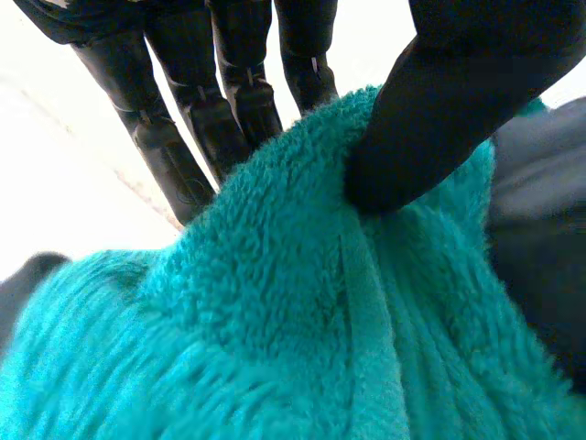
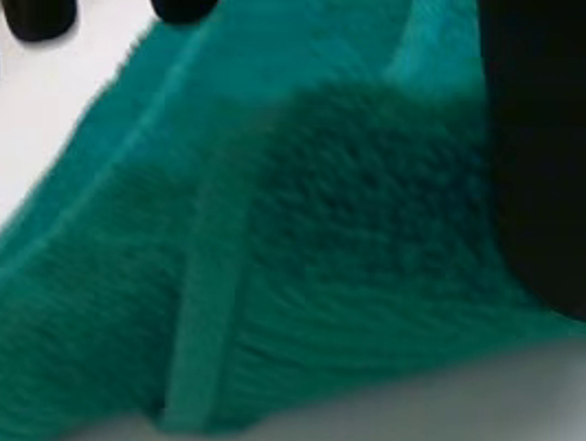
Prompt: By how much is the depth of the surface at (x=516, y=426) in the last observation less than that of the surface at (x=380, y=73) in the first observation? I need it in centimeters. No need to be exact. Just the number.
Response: 33

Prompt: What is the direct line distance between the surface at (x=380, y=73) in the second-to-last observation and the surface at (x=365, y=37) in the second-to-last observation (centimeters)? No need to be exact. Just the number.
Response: 5

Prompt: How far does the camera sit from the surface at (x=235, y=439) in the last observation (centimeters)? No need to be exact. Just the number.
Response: 15

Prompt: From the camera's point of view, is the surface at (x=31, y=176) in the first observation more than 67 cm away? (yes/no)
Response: No

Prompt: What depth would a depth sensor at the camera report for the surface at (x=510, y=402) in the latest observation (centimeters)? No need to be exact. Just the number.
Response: 13

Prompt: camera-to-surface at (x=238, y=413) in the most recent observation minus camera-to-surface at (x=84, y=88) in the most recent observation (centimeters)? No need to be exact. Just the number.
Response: -18

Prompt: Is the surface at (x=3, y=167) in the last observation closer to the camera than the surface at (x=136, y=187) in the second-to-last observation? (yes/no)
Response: Yes

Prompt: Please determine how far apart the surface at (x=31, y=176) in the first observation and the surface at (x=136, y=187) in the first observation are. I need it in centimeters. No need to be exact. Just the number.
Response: 11

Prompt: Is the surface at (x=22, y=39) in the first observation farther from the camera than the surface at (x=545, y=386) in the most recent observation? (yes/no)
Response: Yes

